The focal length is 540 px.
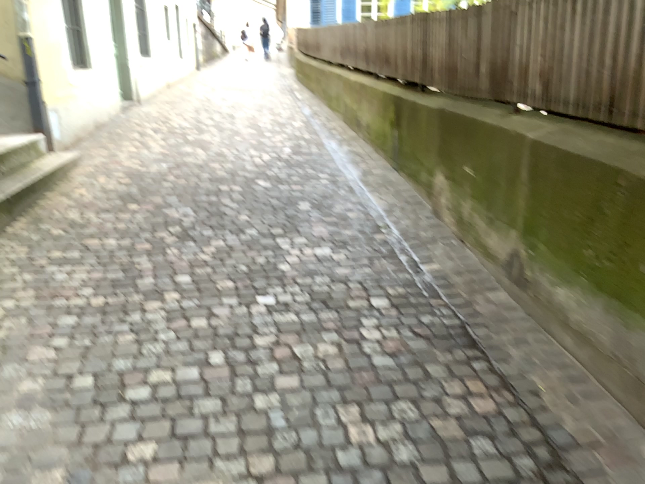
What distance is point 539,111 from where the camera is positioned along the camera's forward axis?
2.73 meters

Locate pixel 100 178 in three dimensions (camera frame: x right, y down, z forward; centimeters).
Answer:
(-197, -58, 491)

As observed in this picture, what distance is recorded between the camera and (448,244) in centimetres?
356

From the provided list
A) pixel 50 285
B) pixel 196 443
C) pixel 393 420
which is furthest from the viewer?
pixel 50 285

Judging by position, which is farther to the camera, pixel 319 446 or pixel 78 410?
pixel 78 410

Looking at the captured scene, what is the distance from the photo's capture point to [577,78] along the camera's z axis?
238cm

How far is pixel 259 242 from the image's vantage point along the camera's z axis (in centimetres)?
358

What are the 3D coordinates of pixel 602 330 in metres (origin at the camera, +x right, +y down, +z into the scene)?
(1.11, 0.34, 2.10)

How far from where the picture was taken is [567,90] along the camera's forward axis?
246 cm

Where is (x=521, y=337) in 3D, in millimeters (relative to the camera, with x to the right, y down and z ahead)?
(954, 445, 2508)

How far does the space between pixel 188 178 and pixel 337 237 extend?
1924 millimetres

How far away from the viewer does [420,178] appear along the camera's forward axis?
4484mm

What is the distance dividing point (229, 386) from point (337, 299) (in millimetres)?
879

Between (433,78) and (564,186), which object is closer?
(564,186)

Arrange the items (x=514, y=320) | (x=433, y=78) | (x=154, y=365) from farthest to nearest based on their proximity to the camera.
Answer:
1. (x=433, y=78)
2. (x=514, y=320)
3. (x=154, y=365)

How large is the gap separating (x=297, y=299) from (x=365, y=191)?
210 centimetres

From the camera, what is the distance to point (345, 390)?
7.07 ft

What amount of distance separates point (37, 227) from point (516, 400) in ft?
10.8

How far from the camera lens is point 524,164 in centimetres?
262

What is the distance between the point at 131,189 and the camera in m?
4.64

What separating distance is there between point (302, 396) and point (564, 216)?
52.6 inches

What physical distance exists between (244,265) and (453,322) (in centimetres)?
128
